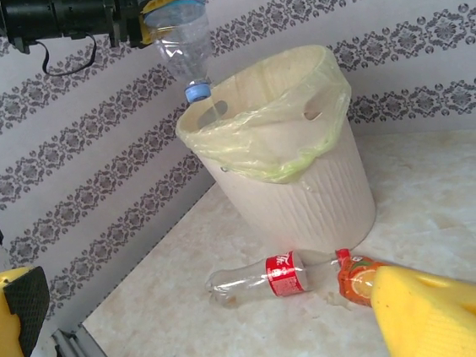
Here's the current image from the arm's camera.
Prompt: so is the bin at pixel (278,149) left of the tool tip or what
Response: No

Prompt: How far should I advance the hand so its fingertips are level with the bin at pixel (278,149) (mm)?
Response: 328 millimetres

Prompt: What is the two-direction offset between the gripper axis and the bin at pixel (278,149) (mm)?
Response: Right: 93 millimetres, then down: 107 millimetres

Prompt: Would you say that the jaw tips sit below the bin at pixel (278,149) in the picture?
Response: Yes

